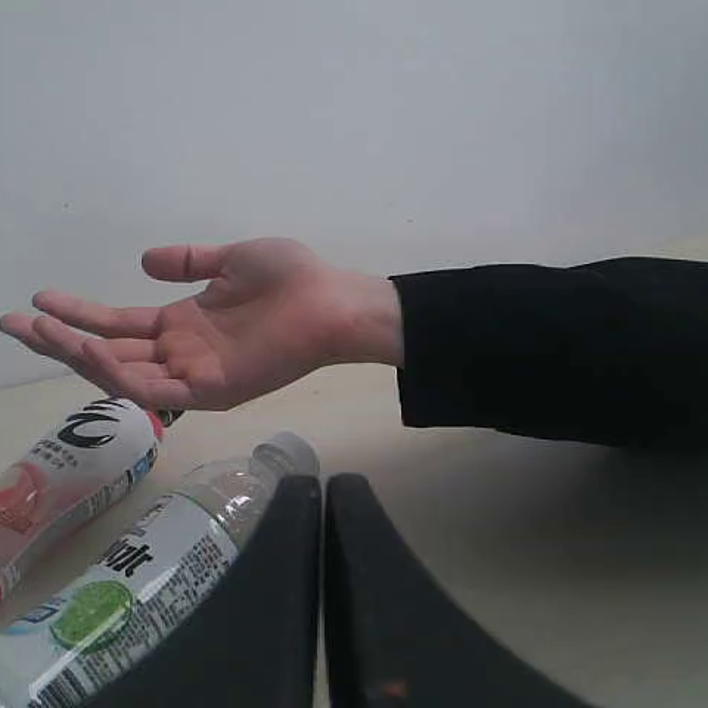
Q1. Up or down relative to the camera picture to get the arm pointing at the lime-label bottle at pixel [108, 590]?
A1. Down.

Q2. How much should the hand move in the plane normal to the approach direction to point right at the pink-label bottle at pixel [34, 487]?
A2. 0.174 m left / 0.178 m down.

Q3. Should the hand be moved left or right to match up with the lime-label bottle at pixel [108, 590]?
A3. Left.

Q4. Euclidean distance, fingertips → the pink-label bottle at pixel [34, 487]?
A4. 0.382 m.

